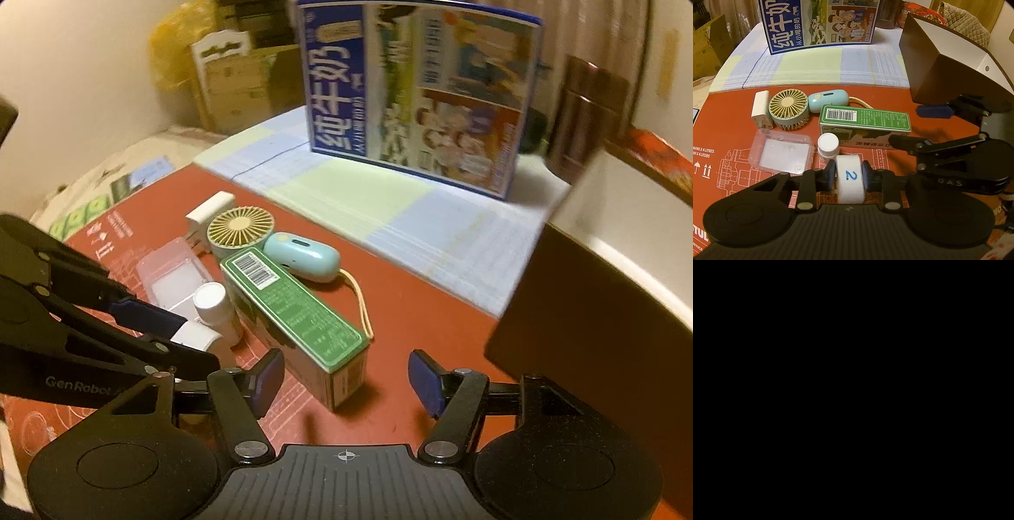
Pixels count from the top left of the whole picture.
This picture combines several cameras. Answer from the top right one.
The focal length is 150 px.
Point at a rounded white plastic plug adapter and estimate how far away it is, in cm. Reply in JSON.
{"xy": [850, 179], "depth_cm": 12.9}
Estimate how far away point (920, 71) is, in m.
0.25
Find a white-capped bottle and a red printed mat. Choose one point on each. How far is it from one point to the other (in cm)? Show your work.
White-capped bottle: pixel (828, 145), depth ≈ 16.8 cm
Red printed mat: pixel (733, 140), depth ≈ 20.3 cm
Gap in the image plane ≈ 17.8 cm
Depth gap = 20.3 − 16.8 = 3.5 cm
Straight-line distance = √(gap in the image plane² + depth gap²) = √(17.8² + 3.5²) = 18.1 cm
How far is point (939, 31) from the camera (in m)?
0.32
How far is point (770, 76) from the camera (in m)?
0.28
